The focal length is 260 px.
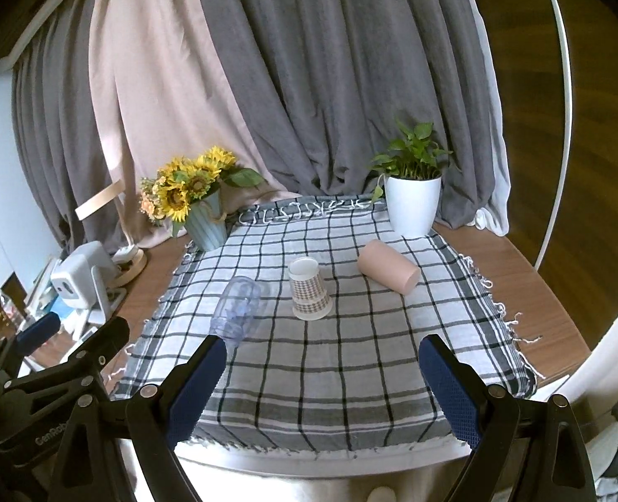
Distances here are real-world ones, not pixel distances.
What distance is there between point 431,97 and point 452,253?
1.237 ft

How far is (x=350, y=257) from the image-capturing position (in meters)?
0.564

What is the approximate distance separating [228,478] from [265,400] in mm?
278

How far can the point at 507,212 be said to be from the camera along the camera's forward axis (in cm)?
51.7

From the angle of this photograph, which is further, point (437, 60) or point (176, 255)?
point (176, 255)

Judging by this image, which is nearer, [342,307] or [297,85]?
[342,307]

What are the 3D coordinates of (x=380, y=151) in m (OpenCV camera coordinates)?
(0.203, -0.288, 0.683)

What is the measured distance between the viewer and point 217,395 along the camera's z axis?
0.328 m

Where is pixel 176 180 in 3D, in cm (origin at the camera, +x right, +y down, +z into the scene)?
(-31.2, -16.8, 53.1)

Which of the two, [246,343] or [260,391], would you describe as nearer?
[260,391]

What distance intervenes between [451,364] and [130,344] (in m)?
0.596

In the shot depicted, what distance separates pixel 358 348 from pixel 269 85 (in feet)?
2.018

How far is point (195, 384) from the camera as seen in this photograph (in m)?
0.078

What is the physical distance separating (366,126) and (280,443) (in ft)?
2.315

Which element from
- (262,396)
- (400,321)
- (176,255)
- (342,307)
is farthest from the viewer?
(176,255)

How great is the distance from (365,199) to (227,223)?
42.6 centimetres

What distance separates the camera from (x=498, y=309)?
0.358 metres

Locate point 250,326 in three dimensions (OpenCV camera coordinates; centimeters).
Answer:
(-10.6, 13.4, 44.1)

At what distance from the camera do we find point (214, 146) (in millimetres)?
651

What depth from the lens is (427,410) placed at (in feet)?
0.849

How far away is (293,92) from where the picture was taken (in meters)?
0.565

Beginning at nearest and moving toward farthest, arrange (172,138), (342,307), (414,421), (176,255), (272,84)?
(414,421)
(342,307)
(272,84)
(172,138)
(176,255)

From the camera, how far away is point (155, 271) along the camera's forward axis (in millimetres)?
675
